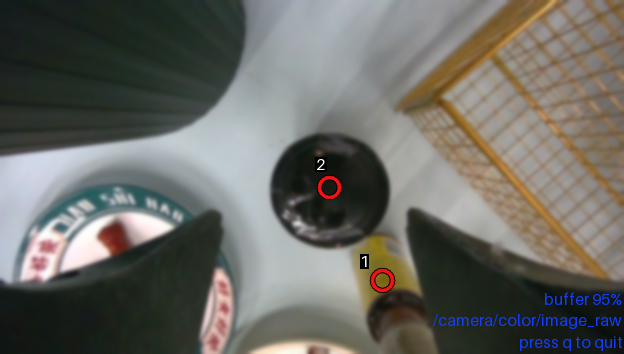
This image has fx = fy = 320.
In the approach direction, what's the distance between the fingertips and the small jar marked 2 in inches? 0.5
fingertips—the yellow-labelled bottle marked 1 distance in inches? 2.8
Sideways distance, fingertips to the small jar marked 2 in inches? 0.3 to the right
